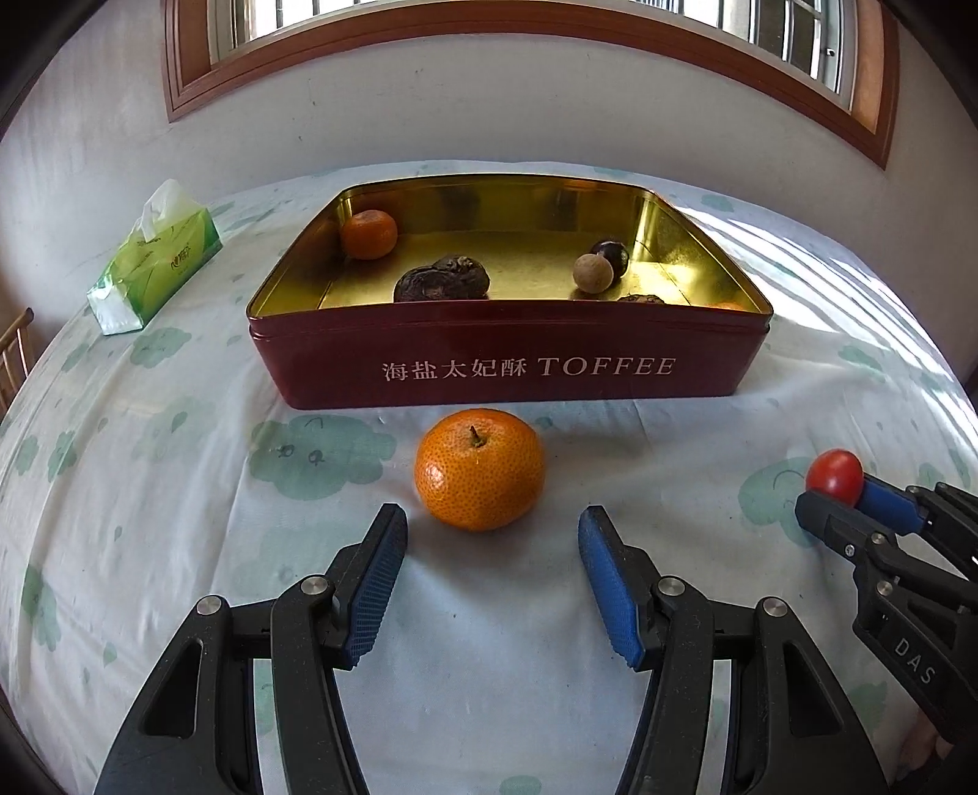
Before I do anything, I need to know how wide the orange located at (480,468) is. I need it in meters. 0.041 m
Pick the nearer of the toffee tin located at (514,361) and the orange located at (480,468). the orange
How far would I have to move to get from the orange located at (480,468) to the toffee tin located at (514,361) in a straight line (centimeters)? 5.3 cm
